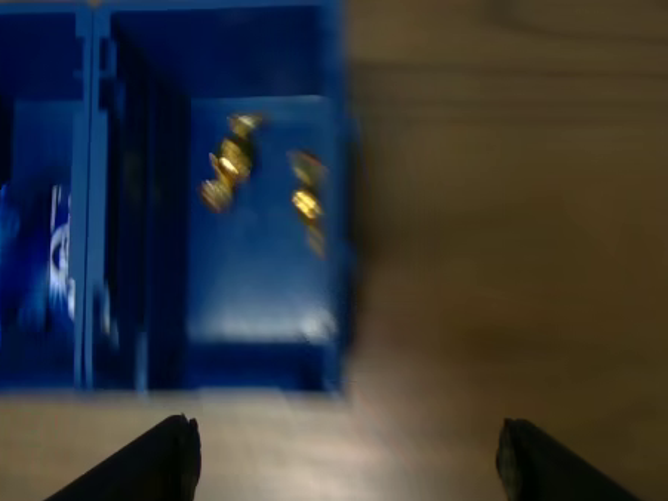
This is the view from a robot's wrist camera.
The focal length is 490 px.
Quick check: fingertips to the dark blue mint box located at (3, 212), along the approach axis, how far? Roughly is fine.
14 cm
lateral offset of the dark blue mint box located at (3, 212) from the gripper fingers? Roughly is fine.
left: 17 cm
